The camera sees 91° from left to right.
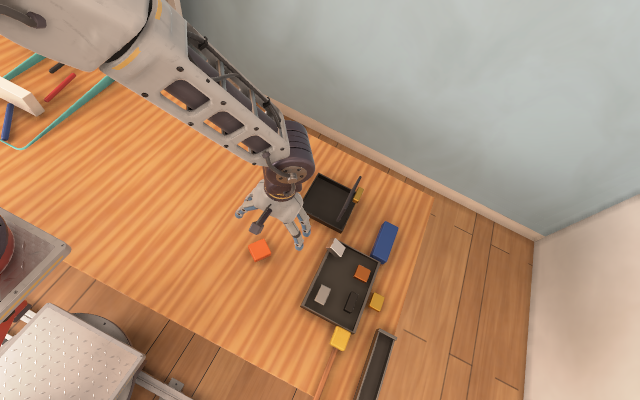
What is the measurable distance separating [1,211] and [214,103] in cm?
59.0

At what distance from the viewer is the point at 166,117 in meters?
1.05

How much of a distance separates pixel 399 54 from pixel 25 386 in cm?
190.8

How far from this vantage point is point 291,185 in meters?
0.47

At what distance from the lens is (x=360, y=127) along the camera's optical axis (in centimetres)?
195.0

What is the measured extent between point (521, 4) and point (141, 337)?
2026 mm

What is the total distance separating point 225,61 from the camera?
0.35 meters

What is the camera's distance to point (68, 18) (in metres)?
0.22

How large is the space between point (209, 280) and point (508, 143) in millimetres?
1568

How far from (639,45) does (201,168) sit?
157.4 centimetres

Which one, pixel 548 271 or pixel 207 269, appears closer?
pixel 207 269

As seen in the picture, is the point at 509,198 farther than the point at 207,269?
Yes

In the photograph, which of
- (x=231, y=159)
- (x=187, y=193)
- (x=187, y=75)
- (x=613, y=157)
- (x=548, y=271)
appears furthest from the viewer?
(x=548, y=271)

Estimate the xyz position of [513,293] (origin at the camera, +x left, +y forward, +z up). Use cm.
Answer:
(-114.7, 186.3, -55.4)

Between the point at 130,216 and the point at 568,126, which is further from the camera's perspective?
the point at 568,126

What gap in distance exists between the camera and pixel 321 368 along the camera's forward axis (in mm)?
790

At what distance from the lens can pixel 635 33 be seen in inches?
43.01

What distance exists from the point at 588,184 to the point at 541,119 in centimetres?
47.9

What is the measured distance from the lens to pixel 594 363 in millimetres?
1342

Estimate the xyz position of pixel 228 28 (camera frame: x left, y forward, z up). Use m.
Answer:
(0.522, 1.793, 0.979)

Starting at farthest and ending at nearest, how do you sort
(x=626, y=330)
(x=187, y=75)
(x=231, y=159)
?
(x=626, y=330) > (x=231, y=159) > (x=187, y=75)

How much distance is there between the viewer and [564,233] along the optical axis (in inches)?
73.42

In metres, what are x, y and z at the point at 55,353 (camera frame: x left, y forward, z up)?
(0.890, 1.057, -0.517)
